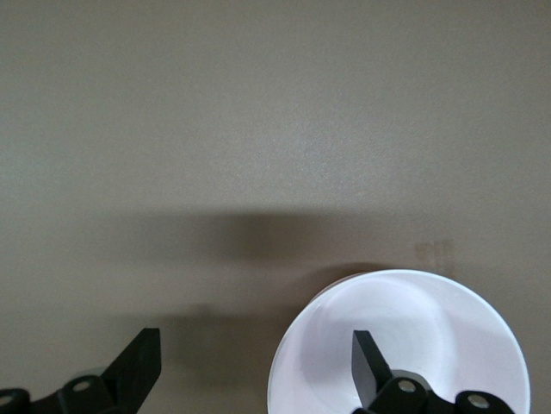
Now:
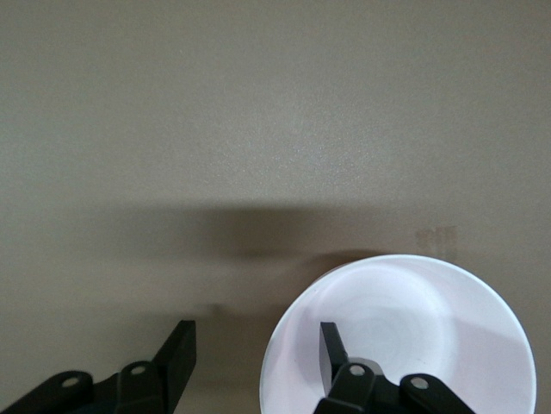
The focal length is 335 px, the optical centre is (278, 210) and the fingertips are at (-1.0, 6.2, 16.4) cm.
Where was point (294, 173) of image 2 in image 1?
[297, 180]
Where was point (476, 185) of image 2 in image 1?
[472, 200]
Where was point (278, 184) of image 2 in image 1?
[282, 192]
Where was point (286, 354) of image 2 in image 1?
[291, 361]
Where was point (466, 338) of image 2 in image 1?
[464, 348]
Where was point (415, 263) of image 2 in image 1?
[416, 277]
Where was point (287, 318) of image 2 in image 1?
[293, 327]
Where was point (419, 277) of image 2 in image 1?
[419, 290]
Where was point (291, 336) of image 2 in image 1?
[296, 344]
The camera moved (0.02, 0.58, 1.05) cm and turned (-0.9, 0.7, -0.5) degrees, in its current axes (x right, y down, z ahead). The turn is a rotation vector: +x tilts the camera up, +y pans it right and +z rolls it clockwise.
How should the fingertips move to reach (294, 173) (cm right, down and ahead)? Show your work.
In image 1: (297, 180)
Lens distortion: small
Without the rotation = (297, 180) rotated by (0.9, -0.7, 0.5) degrees = (293, 175)
Disparity in y = 175 − 173 = 2 px, too small to triangulate
Depth ≈ 18.4 cm
Right of the camera = (x − centre x) × depth ÷ focal length = (294 − 278) × 18.4 ÷ 335 = 0.9 cm
Down from the camera = (y − centre y) × depth ÷ focal length = (173 − 210) × 18.4 ÷ 335 = -2.0 cm
Offset = (right, down, depth) − fingertips = (0.9, -2.0, 18.4) − (-1.0, 6.2, 16.4) = (1.9, -8.2, 2.0) cm
Would closing now pinch that exact spot? no
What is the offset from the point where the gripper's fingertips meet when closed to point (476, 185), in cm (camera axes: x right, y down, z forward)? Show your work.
In image 1: (472, 200)
Lens distortion: small
Without the rotation = (472, 200) rotated by (0.9, -0.7, 0.5) degrees = (467, 196)
Disparity in y = 196 − 185 = 11 px
Pixels from centre = 196 − 210 = -14 px
Depth = (focal length × move down − pixels from centre × move ahead) ÷ disparity = (335 × 0.58 − (-14) × 1.05) ÷ 11 = (194.3 − (-14.7)) ÷ 11 = 209 ÷ 11 = 19.0 cm
Right of the camera ≈ 11.4 cm
Down from the camera ≈ -1.5 cm
Offset = (right, down, depth) − fingertips = (11.4, -1.5, 19.0) − (-1.0, 6.2, 16.4) = (12.4, -7.7, 2.6) cm
Would closing now pinch that exact spot? no
